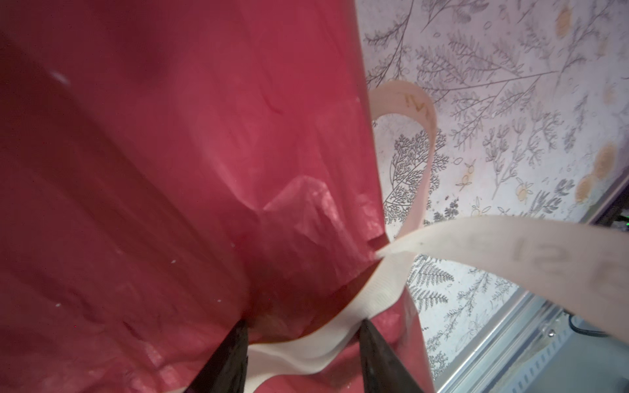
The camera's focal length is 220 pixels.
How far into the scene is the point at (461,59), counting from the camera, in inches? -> The camera is 6.1 in from the point at (461,59).
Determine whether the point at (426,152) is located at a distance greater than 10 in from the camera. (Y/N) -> N
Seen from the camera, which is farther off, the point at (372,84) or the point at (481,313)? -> the point at (481,313)
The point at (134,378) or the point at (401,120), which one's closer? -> The point at (134,378) sits closer.
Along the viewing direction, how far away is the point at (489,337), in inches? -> About 9.2 in from the camera.
